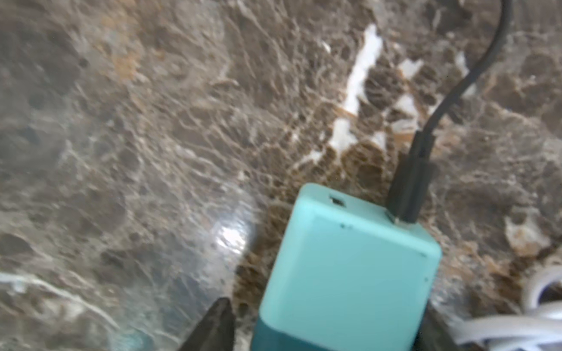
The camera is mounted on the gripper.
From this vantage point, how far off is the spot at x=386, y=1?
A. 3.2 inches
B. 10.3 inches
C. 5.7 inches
A
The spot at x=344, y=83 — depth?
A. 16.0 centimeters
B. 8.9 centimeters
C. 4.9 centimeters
B
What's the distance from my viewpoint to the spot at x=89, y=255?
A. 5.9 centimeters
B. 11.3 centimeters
B
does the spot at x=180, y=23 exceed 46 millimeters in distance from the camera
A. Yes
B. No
A
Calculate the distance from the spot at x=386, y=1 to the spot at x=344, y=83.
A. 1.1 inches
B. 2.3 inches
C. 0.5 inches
A
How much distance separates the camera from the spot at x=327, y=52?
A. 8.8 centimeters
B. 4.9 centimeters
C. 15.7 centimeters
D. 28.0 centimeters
A
